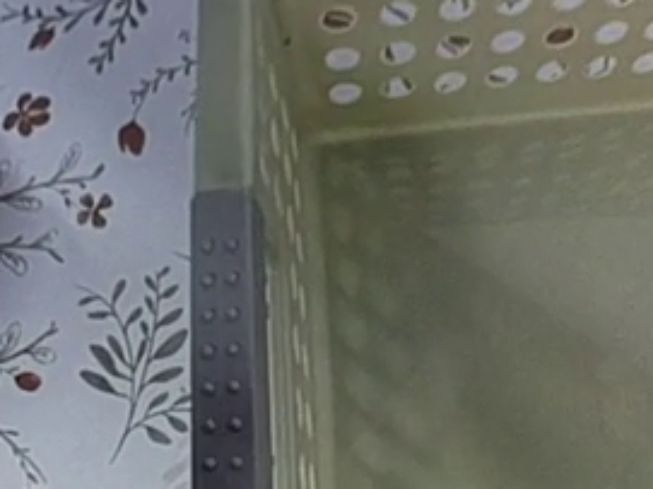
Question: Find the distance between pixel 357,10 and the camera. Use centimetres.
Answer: Approximately 19.4 cm.

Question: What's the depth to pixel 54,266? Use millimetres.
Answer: Looks like 236 mm.

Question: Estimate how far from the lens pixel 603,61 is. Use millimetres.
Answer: That's 223 mm.

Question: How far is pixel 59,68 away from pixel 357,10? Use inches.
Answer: Roughly 4.8 in.

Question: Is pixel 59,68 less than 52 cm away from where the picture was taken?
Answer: Yes.

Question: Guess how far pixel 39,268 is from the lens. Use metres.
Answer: It's about 0.236 m away.

